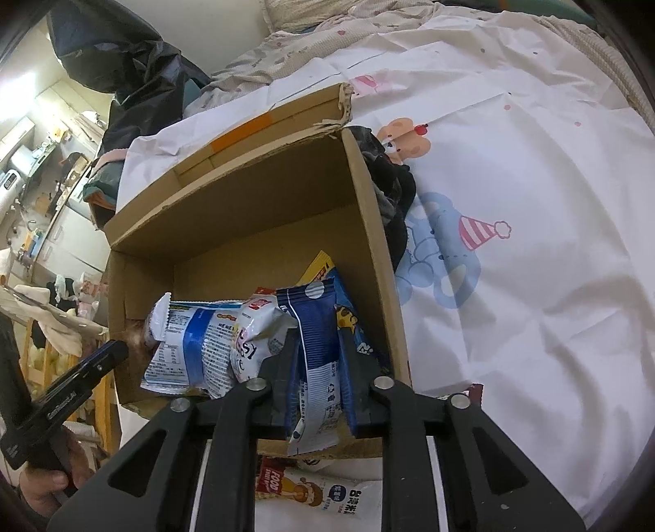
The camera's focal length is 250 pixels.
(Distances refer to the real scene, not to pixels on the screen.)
From the spot at (305, 388) to the spot at (129, 291) it is 25.4 cm.
From the spot at (186, 278) to the spot at (128, 135) it is 55.6 cm.
From the spot at (432, 419) to the spot at (310, 374) it is 5.8 cm.
Comparing the spot at (310, 374) with the spot at (128, 135), the nearer to the camera is the spot at (310, 374).
The estimated depth of the spot at (186, 278) from the camera is 29.6 cm.
The photo places the spot at (242, 152) at a depth of 31.4 cm.
In the depth comparison of the spot at (305, 388) and the spot at (129, 291), the closer one is the spot at (305, 388).
The spot at (432, 419) appears at a camera distance of 6.3 cm.
